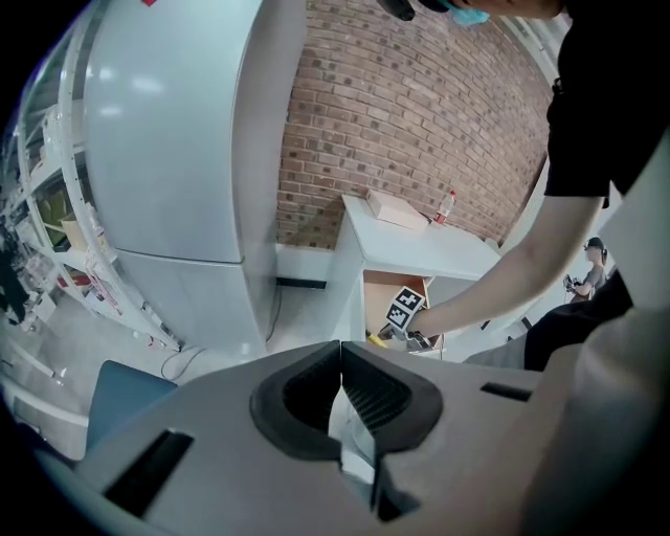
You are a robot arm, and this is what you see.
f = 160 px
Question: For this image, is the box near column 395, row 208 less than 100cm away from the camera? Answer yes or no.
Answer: yes

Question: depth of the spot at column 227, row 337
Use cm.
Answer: 61.2cm

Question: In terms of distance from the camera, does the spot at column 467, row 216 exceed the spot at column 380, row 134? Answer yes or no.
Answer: yes

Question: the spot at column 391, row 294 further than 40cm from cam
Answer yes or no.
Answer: yes

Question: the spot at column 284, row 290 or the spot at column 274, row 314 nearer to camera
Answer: the spot at column 274, row 314

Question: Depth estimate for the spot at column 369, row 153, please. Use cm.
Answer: 76.0cm

